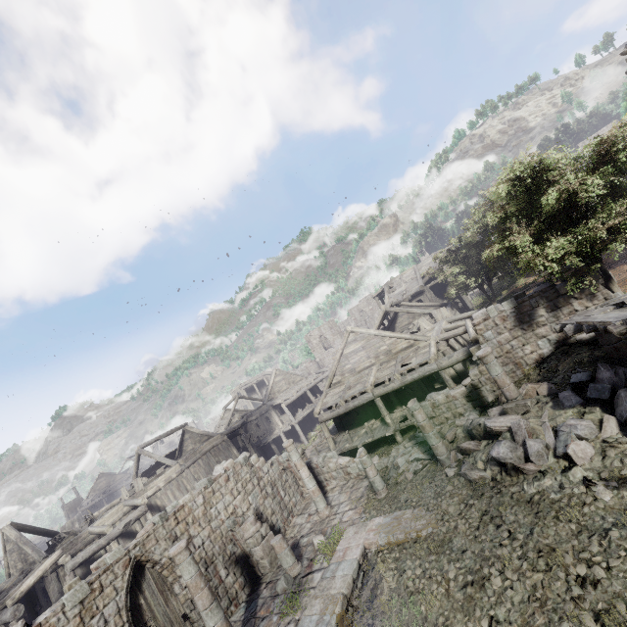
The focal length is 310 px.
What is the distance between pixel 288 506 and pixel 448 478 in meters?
9.51

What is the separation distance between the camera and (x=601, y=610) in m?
5.83

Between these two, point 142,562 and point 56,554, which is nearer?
point 142,562

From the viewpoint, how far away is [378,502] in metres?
14.0

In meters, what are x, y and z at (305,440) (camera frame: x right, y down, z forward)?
(-0.90, 13.70, 33.84)

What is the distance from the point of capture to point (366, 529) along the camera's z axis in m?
12.1

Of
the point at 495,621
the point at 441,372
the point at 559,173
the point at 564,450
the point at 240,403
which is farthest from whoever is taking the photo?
the point at 240,403

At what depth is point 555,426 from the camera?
9.59 meters

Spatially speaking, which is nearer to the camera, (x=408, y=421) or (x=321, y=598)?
(x=321, y=598)

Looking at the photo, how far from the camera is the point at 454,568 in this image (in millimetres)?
8570

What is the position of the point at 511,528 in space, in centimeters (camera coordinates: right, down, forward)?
(528, 572, 834)

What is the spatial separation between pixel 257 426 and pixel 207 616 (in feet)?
96.1

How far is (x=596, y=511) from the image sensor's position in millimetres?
7203

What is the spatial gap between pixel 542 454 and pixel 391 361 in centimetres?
1159

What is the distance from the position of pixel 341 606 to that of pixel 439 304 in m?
27.1

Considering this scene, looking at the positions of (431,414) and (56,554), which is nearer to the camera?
(431,414)

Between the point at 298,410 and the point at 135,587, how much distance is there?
25.3 meters

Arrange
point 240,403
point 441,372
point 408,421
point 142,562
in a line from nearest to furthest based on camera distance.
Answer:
point 142,562
point 441,372
point 408,421
point 240,403

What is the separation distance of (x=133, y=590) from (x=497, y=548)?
11.8 meters

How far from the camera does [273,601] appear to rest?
1170cm

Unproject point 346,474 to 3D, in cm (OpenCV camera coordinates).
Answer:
(187, 920, 1789)

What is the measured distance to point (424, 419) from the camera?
1288cm

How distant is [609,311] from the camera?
29.4ft
